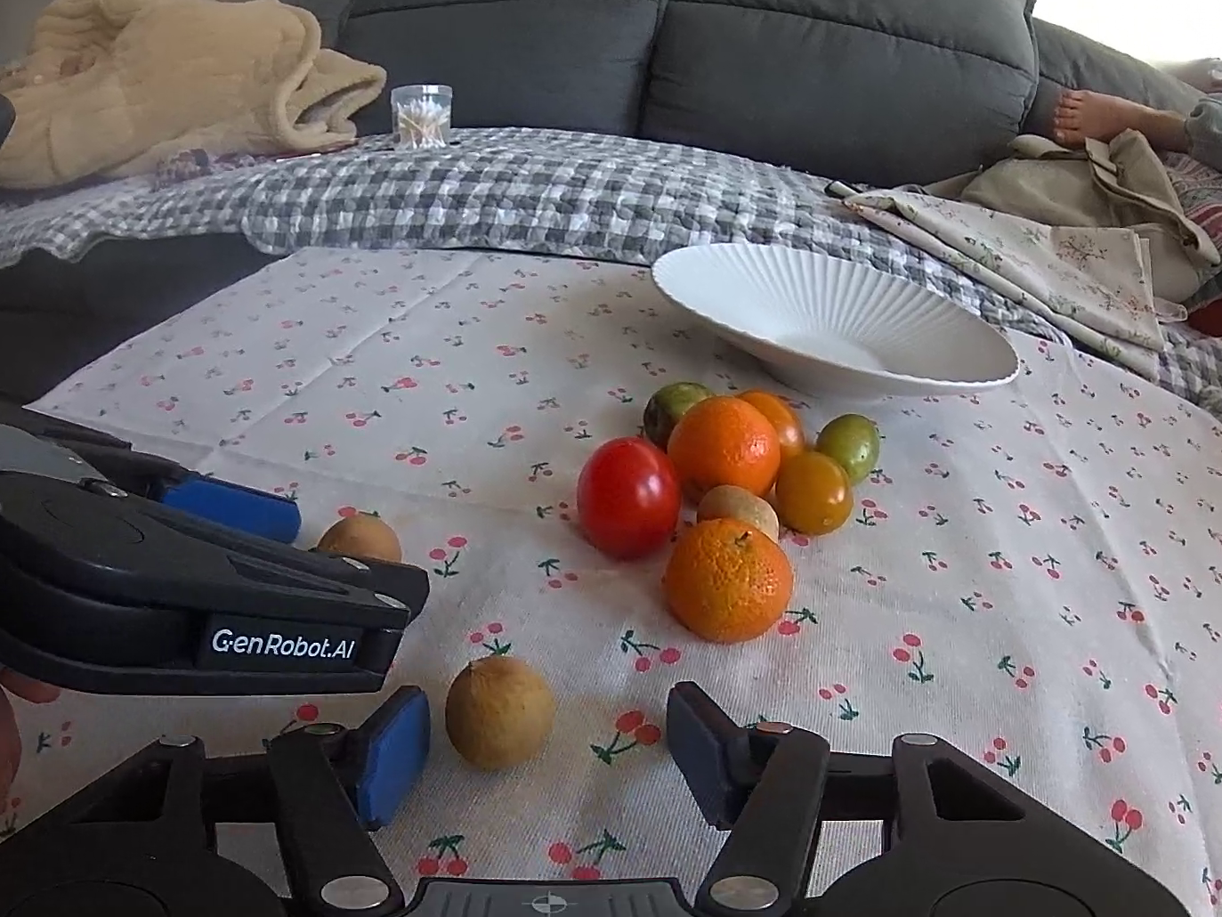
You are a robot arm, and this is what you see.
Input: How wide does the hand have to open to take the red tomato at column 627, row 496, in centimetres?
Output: 3.3
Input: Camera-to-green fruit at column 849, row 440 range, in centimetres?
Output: 24.8
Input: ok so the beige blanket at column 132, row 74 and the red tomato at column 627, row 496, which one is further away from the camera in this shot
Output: beige blanket
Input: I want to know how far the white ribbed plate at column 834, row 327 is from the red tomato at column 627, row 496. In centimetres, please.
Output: 26.0
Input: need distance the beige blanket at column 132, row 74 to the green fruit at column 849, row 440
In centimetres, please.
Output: 128.9
